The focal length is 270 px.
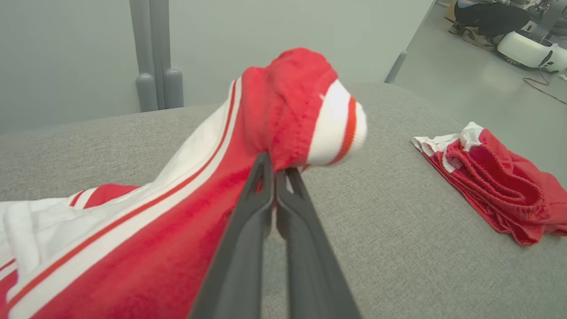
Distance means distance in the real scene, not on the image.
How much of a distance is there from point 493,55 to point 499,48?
0.260 ft

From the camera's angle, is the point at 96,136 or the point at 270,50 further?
the point at 270,50

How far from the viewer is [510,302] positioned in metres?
0.24

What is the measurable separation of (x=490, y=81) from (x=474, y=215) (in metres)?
2.18

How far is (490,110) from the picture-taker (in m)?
1.59

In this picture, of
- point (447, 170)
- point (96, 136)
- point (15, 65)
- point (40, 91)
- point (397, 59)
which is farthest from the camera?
point (397, 59)

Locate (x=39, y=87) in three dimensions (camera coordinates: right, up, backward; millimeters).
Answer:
(-428, 127, -415)

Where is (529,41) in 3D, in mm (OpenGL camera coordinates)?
(1993, 952, -2110)

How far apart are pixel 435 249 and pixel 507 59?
284.5cm

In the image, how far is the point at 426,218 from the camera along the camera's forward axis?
0.906 ft

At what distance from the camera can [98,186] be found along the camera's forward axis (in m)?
0.19

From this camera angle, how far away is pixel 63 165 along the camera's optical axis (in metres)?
0.20

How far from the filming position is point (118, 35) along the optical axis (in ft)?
1.43

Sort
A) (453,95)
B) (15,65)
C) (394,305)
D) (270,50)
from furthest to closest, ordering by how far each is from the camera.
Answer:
(453,95), (270,50), (15,65), (394,305)

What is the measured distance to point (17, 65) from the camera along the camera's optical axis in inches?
14.72

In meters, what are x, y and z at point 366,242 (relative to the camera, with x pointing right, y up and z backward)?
(0.070, -0.071, -0.231)

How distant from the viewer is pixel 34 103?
42.7cm

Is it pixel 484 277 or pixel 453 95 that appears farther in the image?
pixel 453 95

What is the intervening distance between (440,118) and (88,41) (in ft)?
1.98

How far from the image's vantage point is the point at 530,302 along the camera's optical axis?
0.24 meters

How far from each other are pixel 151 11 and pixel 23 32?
199mm

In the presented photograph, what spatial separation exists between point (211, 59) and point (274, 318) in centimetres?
56.2
